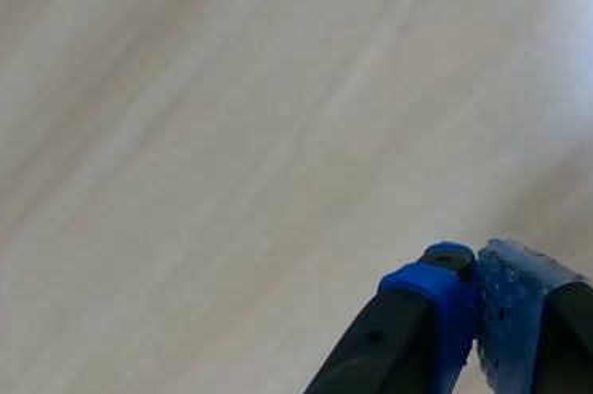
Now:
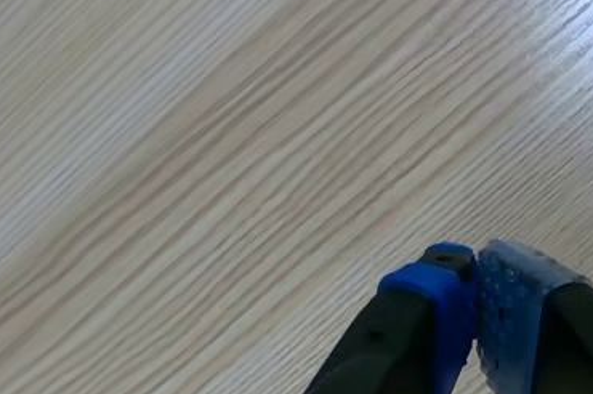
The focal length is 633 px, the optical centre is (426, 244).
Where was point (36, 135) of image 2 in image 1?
[183, 375]
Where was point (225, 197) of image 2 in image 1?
out of view
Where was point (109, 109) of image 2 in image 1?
[257, 354]
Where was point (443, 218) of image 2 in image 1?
out of view
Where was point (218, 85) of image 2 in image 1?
hidden
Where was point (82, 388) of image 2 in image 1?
out of view
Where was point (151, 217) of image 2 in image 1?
out of view
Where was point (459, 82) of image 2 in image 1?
out of view
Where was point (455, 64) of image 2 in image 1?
out of view
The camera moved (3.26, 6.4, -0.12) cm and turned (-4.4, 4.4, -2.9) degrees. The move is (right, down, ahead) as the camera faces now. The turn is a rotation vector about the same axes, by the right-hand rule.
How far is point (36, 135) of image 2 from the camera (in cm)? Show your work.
Match in image 1: (183, 375)
Lens distortion: small
With the camera's turn undone = (183, 375) rotated by (4.4, -4.4, 2.9) degrees = (124, 315)
Parallax in y = 315 − 135 = 180 px
Pixels from centre = 315 − 244 = 71 px
Depth = (focal length × move down − pixels from centre × move ahead) / parallax = (633 × 6.4 − 71 × (-0.12)) / 180 = (4051.2 − (-8.52)) / 180 = 4059.72 / 180 = 22.6 cm
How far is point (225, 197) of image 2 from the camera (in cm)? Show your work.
Match in image 1: out of view, so can't triangulate
Depth by eye ≈ 19.4 cm
